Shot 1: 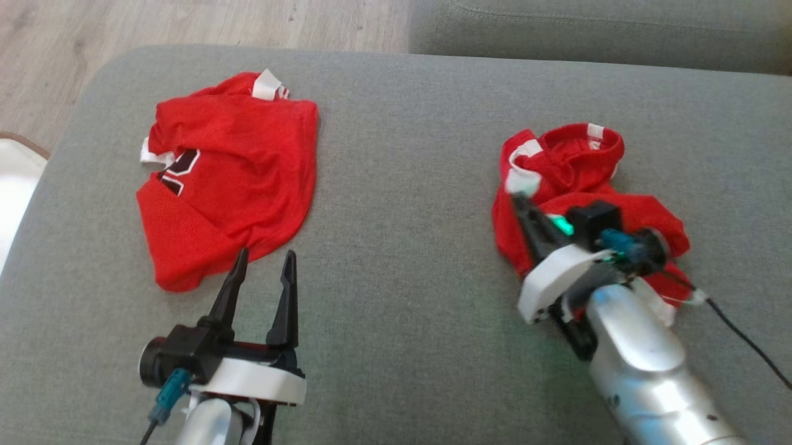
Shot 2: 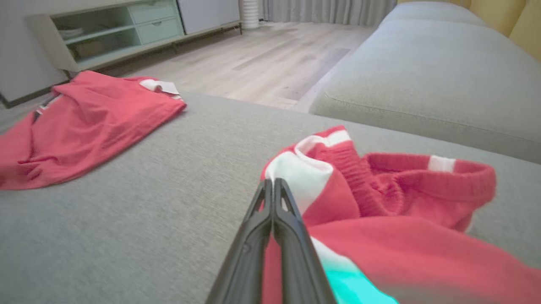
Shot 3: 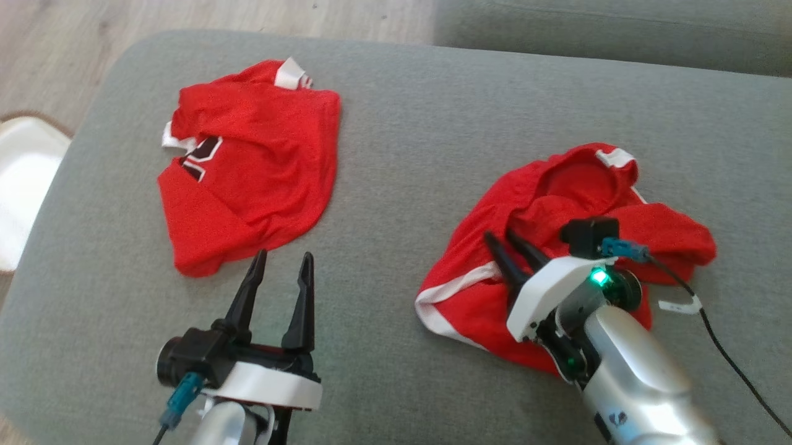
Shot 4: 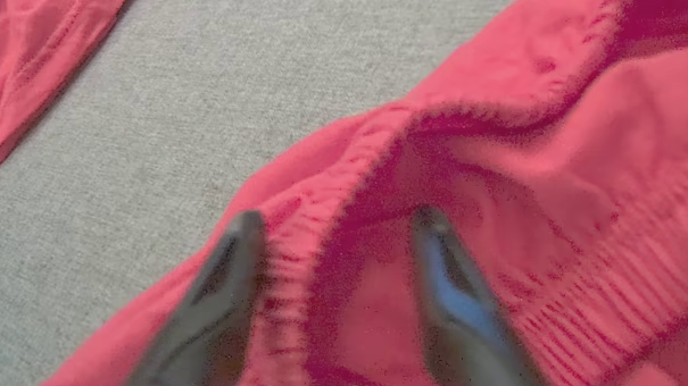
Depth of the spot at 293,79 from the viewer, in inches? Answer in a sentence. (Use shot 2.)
The depth of the spot at 293,79 is 56.1 inches.

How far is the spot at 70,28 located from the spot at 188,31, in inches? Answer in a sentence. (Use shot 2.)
The segment joining the spot at 70,28 and the spot at 188,31 has a length of 36.5 inches.

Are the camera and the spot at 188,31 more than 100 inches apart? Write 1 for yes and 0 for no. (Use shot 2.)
0

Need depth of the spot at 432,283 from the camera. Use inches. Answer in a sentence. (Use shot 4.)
The distance from the camera to the spot at 432,283 is 3.4 inches.

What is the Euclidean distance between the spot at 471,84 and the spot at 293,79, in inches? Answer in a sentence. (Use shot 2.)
The distance from the spot at 471,84 to the spot at 293,79 is 45.3 inches.

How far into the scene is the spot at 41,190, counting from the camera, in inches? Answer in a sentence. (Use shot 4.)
Looking through the camera, the spot at 41,190 is about 8.3 inches away.

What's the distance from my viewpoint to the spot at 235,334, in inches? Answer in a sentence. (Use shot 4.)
The spot at 235,334 appears at a camera distance of 3.2 inches.

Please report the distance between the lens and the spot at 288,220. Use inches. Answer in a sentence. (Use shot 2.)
The range from the camera to the spot at 288,220 is 3.0 inches.

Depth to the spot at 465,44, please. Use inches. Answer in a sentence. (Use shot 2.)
The distance from the camera to the spot at 465,44 is 23.9 inches.

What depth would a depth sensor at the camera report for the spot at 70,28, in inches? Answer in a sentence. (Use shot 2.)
The distance between the lens and the spot at 70,28 is 55.4 inches.

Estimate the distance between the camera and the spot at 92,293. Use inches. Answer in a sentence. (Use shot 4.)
The spot at 92,293 has a depth from the camera of 6.6 inches.

